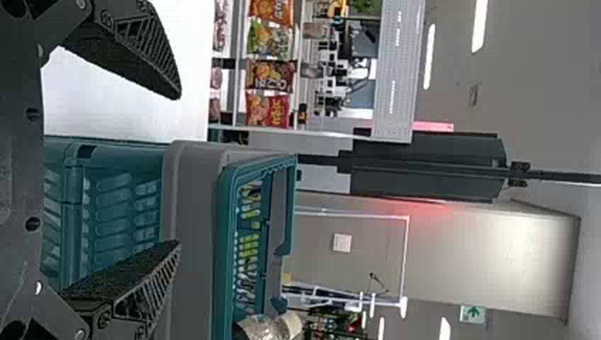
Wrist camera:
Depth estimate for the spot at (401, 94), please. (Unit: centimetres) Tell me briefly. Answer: The z-distance from the camera to the spot at (401, 94) is 147 cm.
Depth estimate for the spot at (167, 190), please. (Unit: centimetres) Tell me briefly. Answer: The z-distance from the camera to the spot at (167, 190) is 23 cm.
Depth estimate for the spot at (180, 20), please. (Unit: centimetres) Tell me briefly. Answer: The z-distance from the camera to the spot at (180, 20) is 59 cm.
